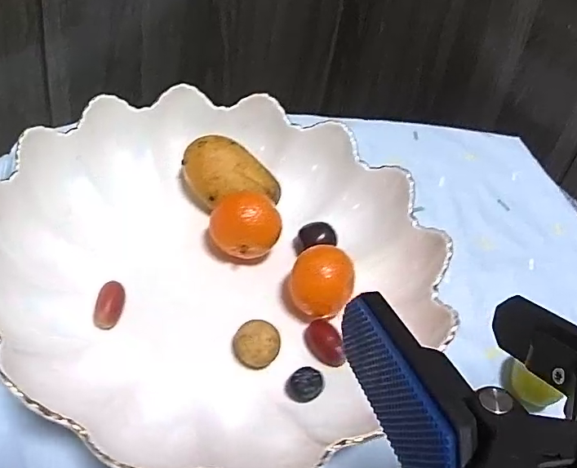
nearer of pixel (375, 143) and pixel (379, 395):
Pixel (379, 395)
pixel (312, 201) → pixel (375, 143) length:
14.0 centimeters
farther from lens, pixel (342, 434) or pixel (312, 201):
Pixel (312, 201)
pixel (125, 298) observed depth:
28.6 centimeters
